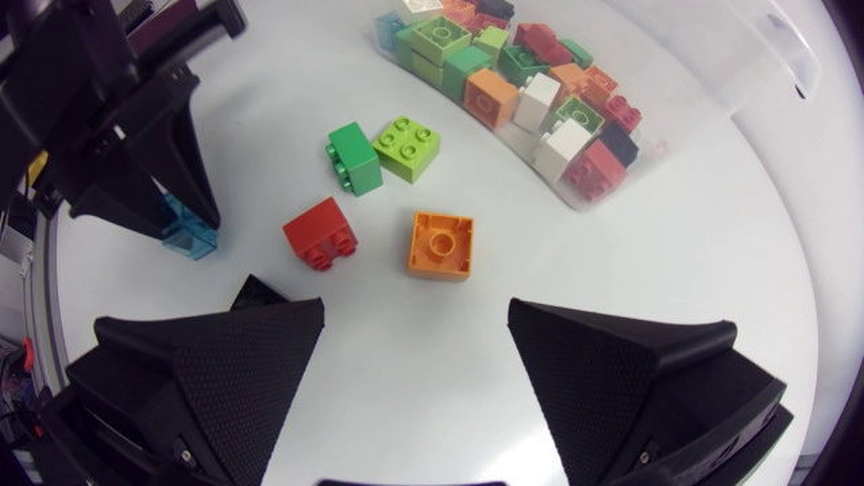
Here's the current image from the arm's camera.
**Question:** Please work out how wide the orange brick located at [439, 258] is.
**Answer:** 0.031 meters

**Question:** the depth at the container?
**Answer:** 0.109 meters

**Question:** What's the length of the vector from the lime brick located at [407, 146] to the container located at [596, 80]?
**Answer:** 0.112 meters

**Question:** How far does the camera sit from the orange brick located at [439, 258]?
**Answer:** 0.156 meters

